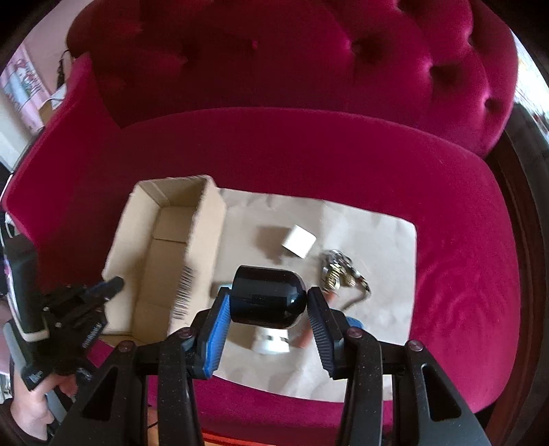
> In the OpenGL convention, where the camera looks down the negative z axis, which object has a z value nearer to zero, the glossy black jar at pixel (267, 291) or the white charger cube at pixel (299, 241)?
the glossy black jar
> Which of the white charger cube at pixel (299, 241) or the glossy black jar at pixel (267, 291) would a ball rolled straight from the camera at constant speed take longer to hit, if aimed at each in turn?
the white charger cube
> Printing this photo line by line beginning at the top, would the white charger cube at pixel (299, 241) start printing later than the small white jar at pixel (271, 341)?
no
